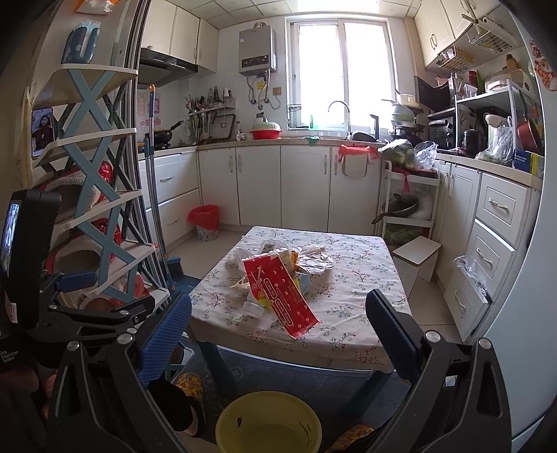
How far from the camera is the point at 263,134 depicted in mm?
1604

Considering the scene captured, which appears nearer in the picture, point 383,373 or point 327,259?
point 383,373

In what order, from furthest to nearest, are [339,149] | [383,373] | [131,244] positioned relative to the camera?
1. [339,149]
2. [131,244]
3. [383,373]

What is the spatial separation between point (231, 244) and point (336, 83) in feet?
5.877

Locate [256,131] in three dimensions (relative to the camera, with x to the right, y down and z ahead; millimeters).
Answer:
(-183, -832, 1609)

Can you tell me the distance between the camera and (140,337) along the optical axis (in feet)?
0.219

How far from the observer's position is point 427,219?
1145 millimetres

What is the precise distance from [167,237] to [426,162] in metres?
1.876

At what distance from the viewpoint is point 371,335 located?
33.6 centimetres

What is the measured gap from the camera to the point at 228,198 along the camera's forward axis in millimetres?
1766

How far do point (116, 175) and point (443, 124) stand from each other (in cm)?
194.6

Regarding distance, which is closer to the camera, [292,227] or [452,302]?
[452,302]

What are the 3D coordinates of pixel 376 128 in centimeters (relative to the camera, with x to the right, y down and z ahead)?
(86.5, -93.1, 158.9)

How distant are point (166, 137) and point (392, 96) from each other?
82.20 inches

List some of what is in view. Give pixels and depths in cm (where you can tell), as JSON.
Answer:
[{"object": "small white stool", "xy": [416, 258], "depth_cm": 89.8}, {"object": "yellow basin", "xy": [267, 425]}, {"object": "red-lined waste bin", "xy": [206, 221], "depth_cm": 164.7}, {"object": "shoe rack", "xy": [100, 195], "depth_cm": 37.9}, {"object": "crumpled white plastic bag", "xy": [315, 260], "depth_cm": 53.3}, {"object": "long red wrapper", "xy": [282, 296], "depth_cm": 38.3}]

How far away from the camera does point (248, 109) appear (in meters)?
1.907

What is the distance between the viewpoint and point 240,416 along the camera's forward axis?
0.379 meters

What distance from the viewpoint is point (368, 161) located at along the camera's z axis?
4.103 ft
